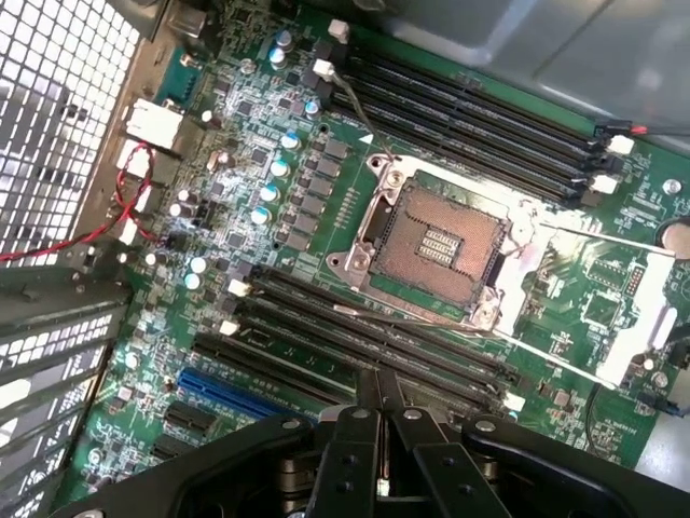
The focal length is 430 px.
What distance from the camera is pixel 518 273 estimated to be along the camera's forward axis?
0.212 metres

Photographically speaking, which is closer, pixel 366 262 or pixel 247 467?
pixel 247 467

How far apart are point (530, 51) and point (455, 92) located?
40 millimetres

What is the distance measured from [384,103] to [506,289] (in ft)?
0.374

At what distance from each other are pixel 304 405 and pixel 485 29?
0.670ft

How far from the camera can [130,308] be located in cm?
23.2

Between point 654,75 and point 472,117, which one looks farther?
point 472,117

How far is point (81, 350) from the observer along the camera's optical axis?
0.663 feet

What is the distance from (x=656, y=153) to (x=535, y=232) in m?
0.075

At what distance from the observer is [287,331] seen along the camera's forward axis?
0.223m

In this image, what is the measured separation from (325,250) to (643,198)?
0.167 meters

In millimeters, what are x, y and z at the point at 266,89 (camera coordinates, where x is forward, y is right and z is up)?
(224, -41, 92)

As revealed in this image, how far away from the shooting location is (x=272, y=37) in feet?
0.730

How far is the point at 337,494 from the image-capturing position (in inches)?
2.85

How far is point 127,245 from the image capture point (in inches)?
8.99

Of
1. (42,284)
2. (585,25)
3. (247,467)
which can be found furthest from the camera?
(42,284)

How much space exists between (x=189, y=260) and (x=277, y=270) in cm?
4.9

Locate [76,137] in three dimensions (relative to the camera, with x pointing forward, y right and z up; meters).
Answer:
(0.173, -0.111, 0.052)

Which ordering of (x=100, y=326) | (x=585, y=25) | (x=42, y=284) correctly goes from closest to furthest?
(x=585, y=25)
(x=42, y=284)
(x=100, y=326)

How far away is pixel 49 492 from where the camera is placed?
9.01 inches

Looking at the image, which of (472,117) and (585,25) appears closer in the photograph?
(585,25)

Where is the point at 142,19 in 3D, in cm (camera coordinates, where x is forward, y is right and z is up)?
(18.3, -8.8, 10.7)

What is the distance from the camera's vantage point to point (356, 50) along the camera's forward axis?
0.710 feet
